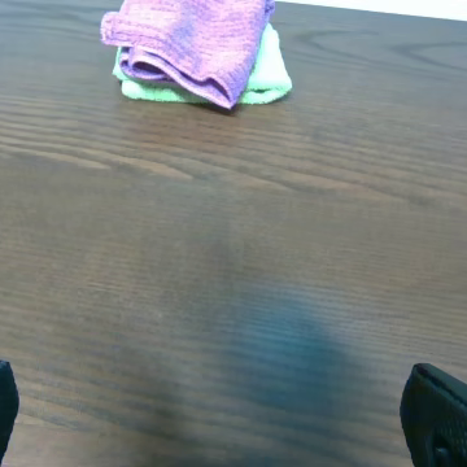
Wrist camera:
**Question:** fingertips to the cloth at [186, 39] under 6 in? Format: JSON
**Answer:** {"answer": false}

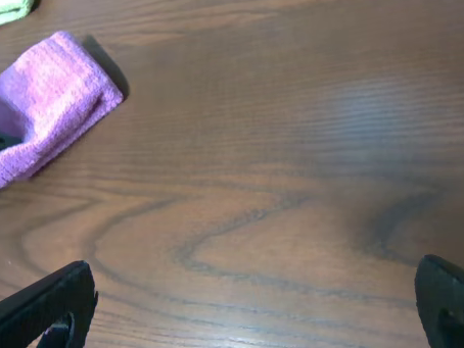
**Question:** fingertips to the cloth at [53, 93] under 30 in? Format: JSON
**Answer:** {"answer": true}

